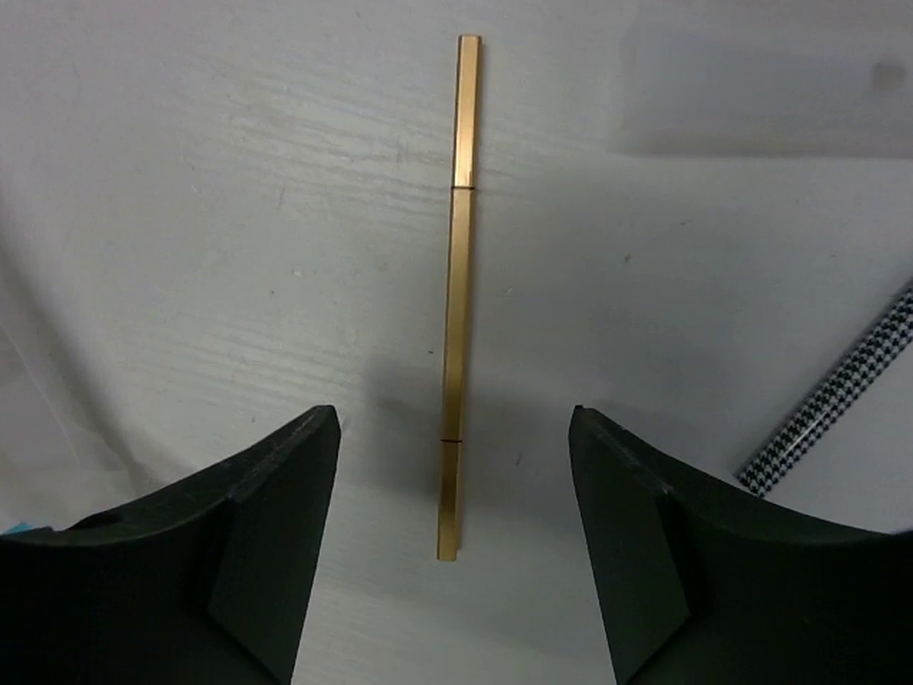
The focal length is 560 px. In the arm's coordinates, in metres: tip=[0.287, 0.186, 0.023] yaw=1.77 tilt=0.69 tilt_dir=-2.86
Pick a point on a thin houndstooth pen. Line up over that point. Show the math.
Thin houndstooth pen: pixel (889, 334)
Going straight down, the gripper lands at: (457, 398)
Error right in the image ≈ 0.122 m
Error up in the image ≈ 0.019 m
Image right, in the arm's axes = (cos(yaw), sin(yaw)) = (cos(1.77), sin(1.77)) = (-0.198, 0.980)
Image up, in the arm's axes = (-sin(yaw), cos(yaw)) = (-0.980, -0.198)
Move = error right * image right + error up * image up = 0.122 * (-0.198, 0.980) + 0.019 * (-0.980, -0.198) = (-0.043, 0.116) m
New position = tip + move = (0.287, 0.186) + (-0.043, 0.116) = (0.244, 0.302) m
Length of the move = sqrt((-0.043)^2 + 0.116^2) = 0.124 m
Lined up before moving (within 0.02 m)? 0.124 >= 0.02, so no
